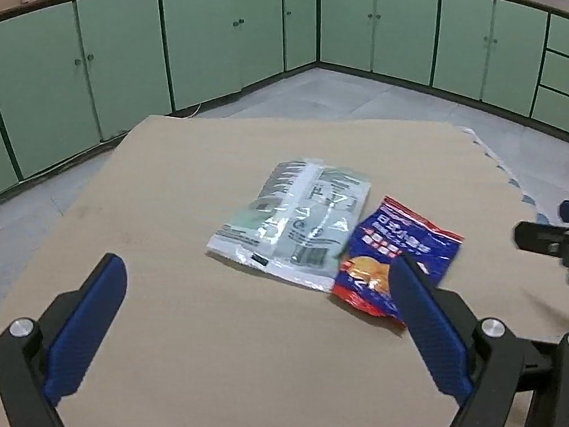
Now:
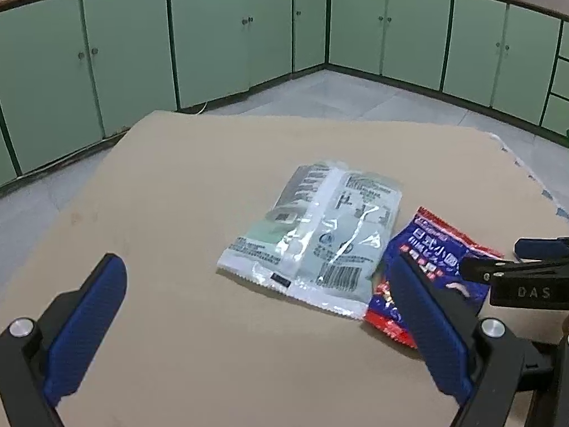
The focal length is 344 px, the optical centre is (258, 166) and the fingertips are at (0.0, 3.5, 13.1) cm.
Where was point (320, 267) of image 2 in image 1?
[294, 249]
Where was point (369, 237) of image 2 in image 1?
[337, 222]
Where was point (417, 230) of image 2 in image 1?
[382, 216]
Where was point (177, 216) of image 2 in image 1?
[172, 209]
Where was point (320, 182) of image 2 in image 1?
[296, 176]
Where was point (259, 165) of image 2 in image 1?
[243, 163]
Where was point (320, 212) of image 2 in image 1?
[294, 202]
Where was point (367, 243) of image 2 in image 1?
[335, 228]
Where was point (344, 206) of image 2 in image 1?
[316, 196]
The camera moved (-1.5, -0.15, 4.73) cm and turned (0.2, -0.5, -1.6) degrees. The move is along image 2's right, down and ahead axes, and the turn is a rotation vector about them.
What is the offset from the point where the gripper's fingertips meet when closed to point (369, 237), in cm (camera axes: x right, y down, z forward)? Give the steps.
Match in image 1: (337, 222)
Lens distortion: too large to triangulate
Depth by eye: about 26.2 cm
Right of the camera: about 9.0 cm
Down from the camera: about 5.7 cm
From the fingertips = (right, down, depth) - fingertips = (9.0, 5.7, 26.2) - (0.0, 3.5, 13.1) = (9.0, 2.2, 13.1) cm
Would the fingertips close on that exact spot? no
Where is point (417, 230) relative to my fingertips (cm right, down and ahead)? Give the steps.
Match in image 1: (382, 216)
Lens distortion: too large to triangulate
Depth by eye: about 26.9 cm
Right of the camera: about 13.7 cm
Down from the camera: about 5.6 cm
From the fingertips = (right, down, depth) - fingertips = (13.7, 5.6, 26.9) - (0.0, 3.5, 13.1) = (13.7, 2.1, 13.8) cm
Would the fingertips close on that exact spot? no
